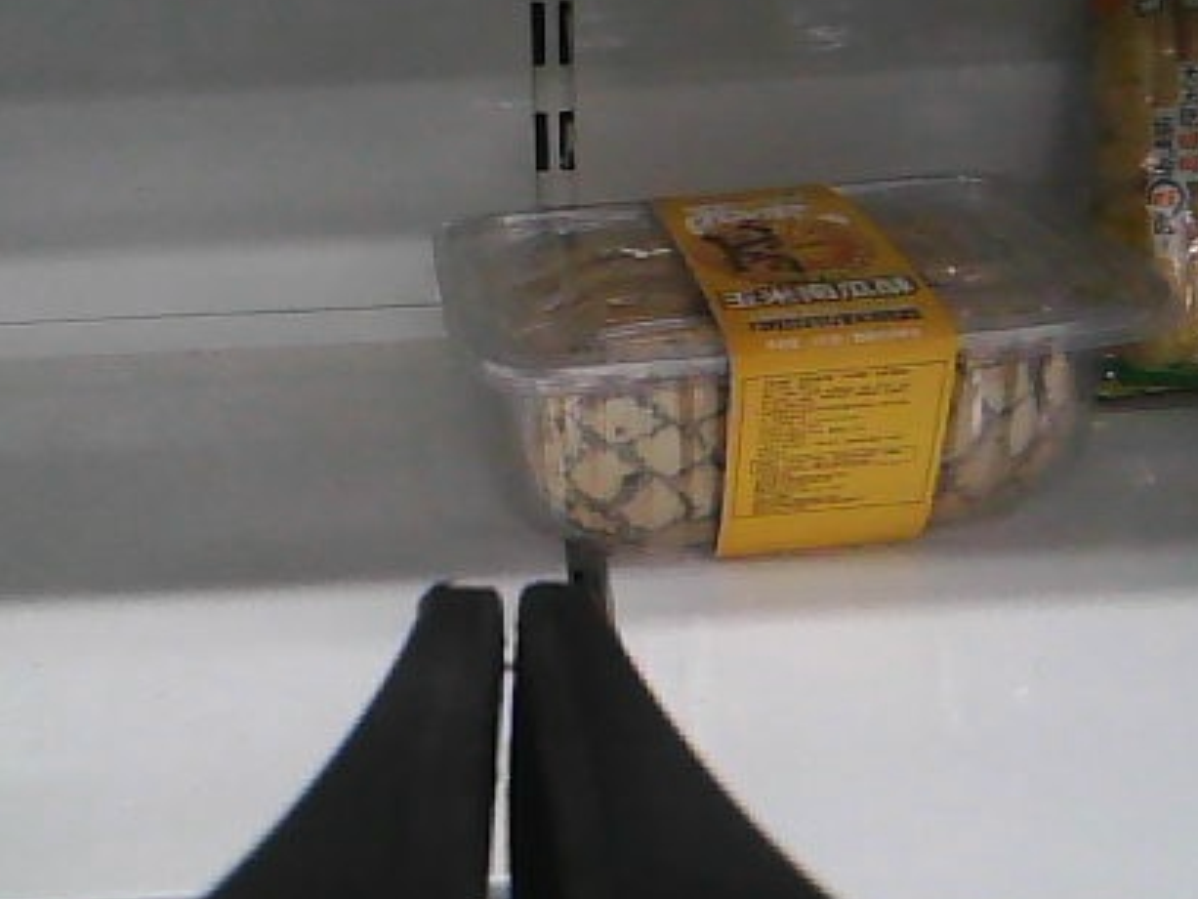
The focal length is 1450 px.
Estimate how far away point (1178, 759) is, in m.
0.412
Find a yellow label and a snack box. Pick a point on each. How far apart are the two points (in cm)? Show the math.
Yellow label: at (842, 338), depth: about 46.1 cm
Snack box: at (625, 352), depth: about 46.7 cm
Offset across the image: about 6.9 cm
Depth offset = 46.7 - 46.1 = 0.6 cm
Distance = sqrt(offset across the image^2 + depth offset^2) = sqrt(6.9^2 + 0.6^2) = 6.9 cm
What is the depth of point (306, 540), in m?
0.545
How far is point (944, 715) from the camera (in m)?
0.434
